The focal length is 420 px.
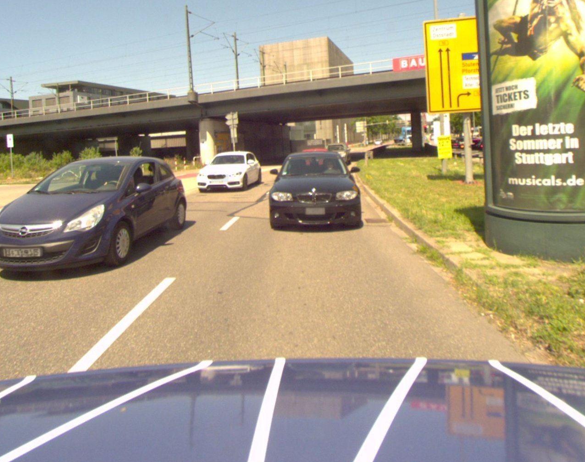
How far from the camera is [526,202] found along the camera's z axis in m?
4.75

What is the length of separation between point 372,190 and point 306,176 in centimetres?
355

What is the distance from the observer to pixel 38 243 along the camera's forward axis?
4907 millimetres

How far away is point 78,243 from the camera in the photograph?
5123mm

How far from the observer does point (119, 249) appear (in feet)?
18.4

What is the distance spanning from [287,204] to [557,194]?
4422mm

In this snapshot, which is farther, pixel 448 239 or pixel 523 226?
pixel 448 239

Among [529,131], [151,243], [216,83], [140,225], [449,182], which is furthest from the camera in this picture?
[216,83]

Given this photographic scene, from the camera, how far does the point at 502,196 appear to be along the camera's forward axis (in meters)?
5.06

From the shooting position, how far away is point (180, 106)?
4082cm

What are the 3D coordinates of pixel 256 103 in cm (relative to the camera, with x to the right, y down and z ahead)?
(-333, -1180, 3710)

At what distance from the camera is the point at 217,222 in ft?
31.1

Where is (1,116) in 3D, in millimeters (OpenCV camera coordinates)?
(-36598, -14208, 49486)

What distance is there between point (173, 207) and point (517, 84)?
577cm

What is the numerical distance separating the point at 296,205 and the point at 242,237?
1.27m

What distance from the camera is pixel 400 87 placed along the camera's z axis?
31.8 m

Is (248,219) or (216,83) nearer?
(248,219)

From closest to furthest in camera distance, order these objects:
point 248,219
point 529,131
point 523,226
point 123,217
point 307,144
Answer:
point 529,131 → point 523,226 → point 123,217 → point 248,219 → point 307,144

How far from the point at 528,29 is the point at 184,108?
40058 millimetres

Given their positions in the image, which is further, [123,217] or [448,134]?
[448,134]

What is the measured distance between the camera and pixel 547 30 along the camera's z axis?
4154 millimetres

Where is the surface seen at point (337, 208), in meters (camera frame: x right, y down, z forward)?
(0.81, -0.43, 7.61)

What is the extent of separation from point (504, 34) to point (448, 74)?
9.04 meters
